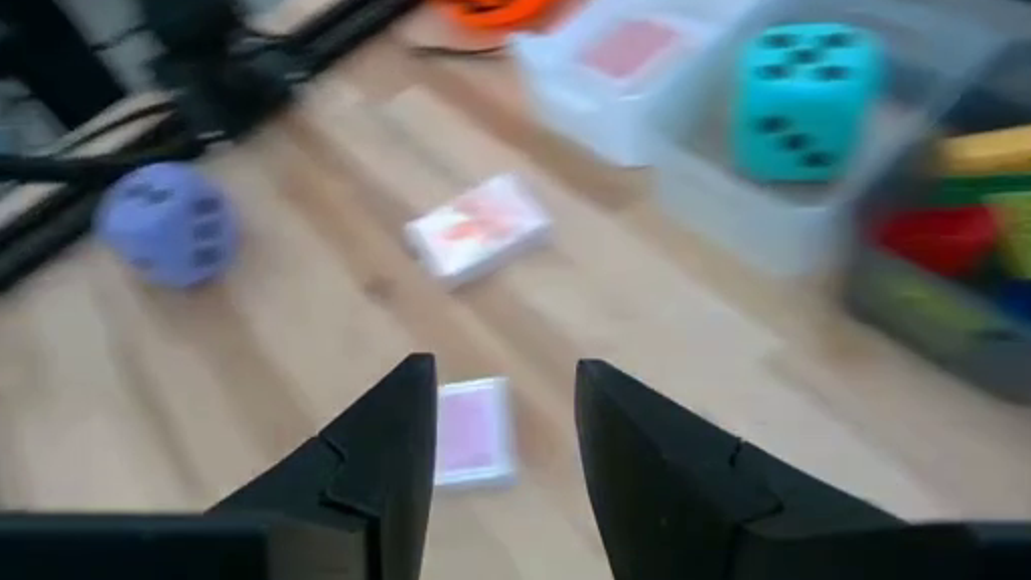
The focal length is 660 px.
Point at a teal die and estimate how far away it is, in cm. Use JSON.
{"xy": [810, 75], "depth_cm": 42.0}
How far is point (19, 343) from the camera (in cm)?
59.2
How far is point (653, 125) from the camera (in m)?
0.482
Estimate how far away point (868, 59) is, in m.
0.417
